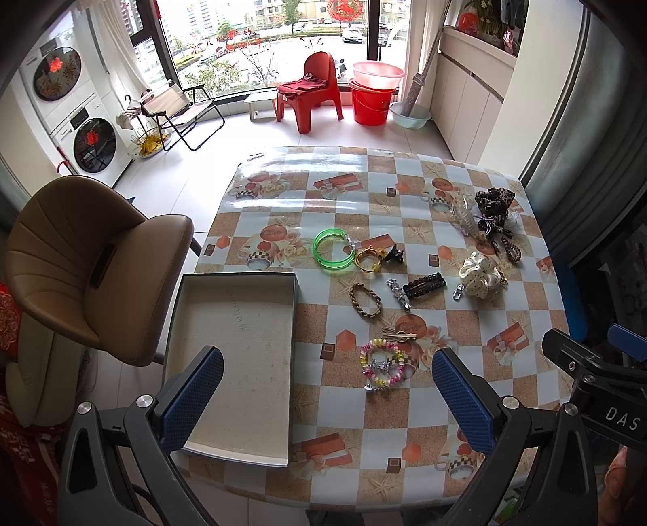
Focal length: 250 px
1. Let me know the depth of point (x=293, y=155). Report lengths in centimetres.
About 56.7 centimetres.
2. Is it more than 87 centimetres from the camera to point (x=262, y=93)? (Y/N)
Y.
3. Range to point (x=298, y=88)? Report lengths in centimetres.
About 134.4 centimetres.
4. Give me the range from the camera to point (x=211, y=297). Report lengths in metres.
About 0.404 metres.
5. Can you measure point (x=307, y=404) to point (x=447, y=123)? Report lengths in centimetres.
About 173.8 centimetres.
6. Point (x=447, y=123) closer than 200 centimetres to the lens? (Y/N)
Y.
